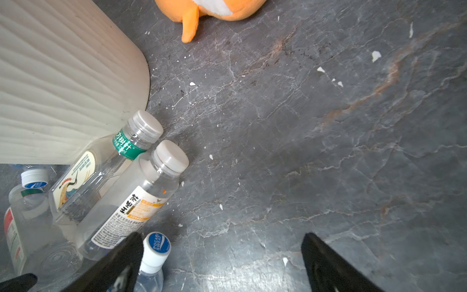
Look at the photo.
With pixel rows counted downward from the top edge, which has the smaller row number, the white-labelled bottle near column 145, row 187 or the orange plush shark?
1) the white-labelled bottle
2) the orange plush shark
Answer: 2
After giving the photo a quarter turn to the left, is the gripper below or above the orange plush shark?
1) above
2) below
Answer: 1
